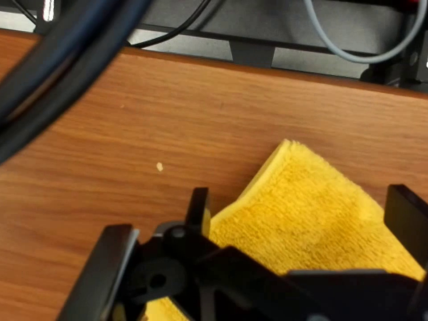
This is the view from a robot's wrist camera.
Let me know the depth of the cloth at <314, 227>.
20.2 cm
What is the depth value of the point at <303, 31>?
26.5 cm
In this image, which is closer: the point at <328, 93> or the point at <282, 300>?
the point at <282, 300>
What depth does the camera see the point at <245, 162> at?
22.9 cm
depth of the point at <411, 88>
22.4 cm
Quick one: depth of the point at <18, 202>?
25.2 cm
What's the length of the vector from the cloth at <314, 227> to the point at <411, 88>?
12.4 cm
